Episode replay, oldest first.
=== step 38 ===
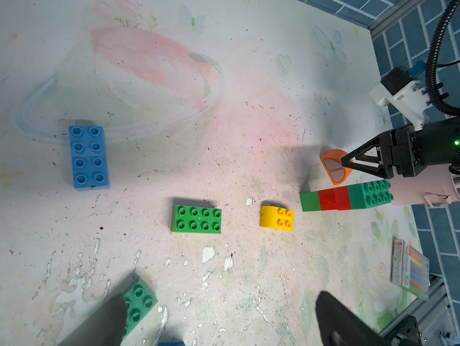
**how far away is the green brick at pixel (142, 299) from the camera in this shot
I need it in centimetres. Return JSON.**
{"estimate_cm": 19.8}

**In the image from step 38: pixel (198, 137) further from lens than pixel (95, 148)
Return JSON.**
{"estimate": true}

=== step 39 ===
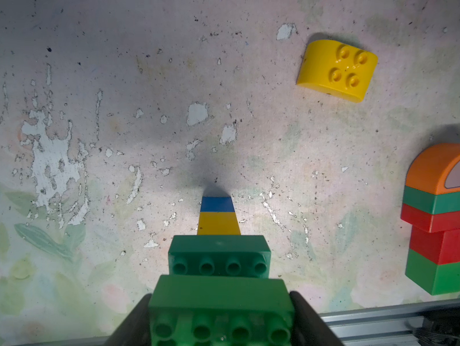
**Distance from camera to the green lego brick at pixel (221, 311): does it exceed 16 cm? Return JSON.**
{"estimate": false}

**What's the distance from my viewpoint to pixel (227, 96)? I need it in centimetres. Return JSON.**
{"estimate_cm": 18.6}

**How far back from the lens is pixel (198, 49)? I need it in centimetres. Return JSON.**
{"estimate_cm": 17.6}

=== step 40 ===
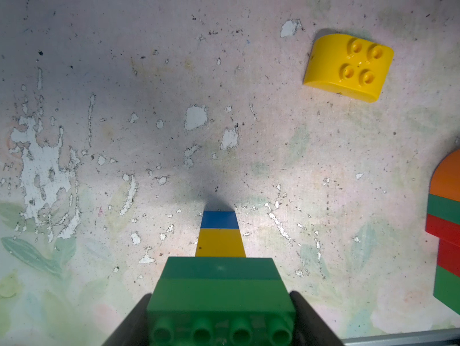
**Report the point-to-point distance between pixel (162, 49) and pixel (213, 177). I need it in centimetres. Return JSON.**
{"estimate_cm": 10.4}

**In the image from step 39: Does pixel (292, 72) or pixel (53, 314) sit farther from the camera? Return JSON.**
{"estimate": "pixel (53, 314)"}

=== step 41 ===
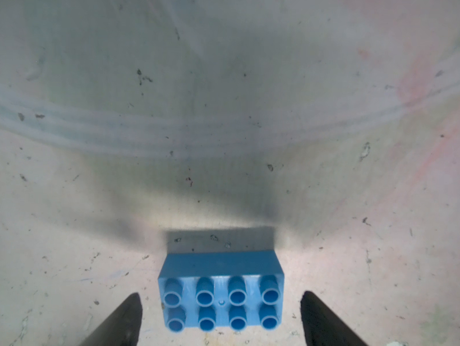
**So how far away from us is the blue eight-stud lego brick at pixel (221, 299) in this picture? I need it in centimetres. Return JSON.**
{"estimate_cm": 9.9}

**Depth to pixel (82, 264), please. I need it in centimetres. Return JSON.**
{"estimate_cm": 11.0}

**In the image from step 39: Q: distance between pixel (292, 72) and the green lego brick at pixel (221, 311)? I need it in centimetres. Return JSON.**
{"estimate_cm": 18.8}

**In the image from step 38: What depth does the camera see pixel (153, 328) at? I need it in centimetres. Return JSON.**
{"estimate_cm": 21.4}

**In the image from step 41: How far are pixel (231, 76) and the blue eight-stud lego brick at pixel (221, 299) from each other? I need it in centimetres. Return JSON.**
{"estimate_cm": 10.4}

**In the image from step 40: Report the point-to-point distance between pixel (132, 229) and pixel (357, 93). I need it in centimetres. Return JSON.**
{"estimate_cm": 21.8}

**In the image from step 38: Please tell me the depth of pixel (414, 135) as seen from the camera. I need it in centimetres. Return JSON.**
{"estimate_cm": 29.5}

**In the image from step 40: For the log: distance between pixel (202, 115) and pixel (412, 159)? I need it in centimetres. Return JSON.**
{"estimate_cm": 18.7}

